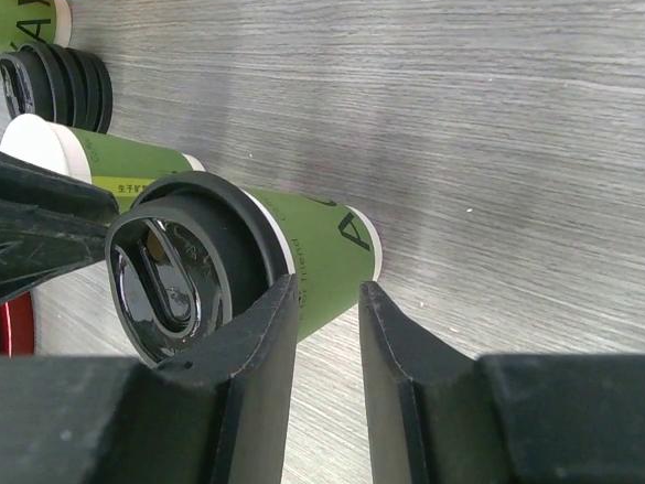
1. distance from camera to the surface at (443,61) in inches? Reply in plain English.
I'd estimate 8.6 inches.
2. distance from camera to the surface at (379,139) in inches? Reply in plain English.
I'd estimate 9.6 inches.
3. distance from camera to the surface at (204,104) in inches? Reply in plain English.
I'd estimate 12.6 inches.
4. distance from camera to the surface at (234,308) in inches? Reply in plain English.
I'd estimate 5.8 inches.
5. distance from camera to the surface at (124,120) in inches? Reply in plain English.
I'd estimate 14.9 inches.
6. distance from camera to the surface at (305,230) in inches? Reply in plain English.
I'd estimate 7.2 inches.
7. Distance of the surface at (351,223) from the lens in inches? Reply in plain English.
It's roughly 8.9 inches from the lens.
